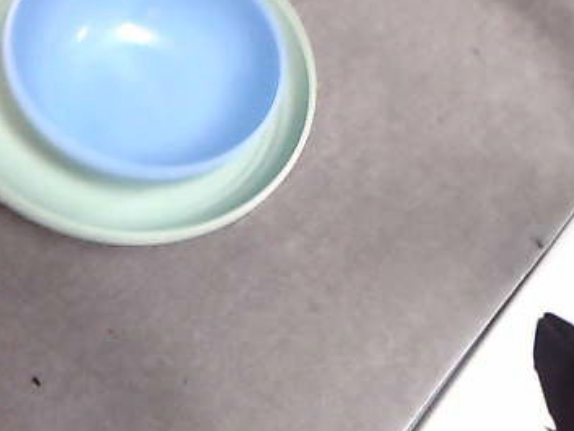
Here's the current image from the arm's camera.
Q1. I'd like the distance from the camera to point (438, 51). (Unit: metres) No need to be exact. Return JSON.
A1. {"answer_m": 0.55}

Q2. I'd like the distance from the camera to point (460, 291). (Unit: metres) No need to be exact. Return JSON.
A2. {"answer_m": 0.46}

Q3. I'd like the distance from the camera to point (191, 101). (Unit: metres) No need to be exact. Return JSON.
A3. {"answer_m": 0.45}

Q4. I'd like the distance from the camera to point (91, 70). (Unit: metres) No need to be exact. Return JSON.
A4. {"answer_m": 0.44}

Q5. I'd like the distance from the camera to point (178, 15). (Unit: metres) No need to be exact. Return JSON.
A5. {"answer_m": 0.46}

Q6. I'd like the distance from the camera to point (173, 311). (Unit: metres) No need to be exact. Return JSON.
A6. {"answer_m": 0.40}

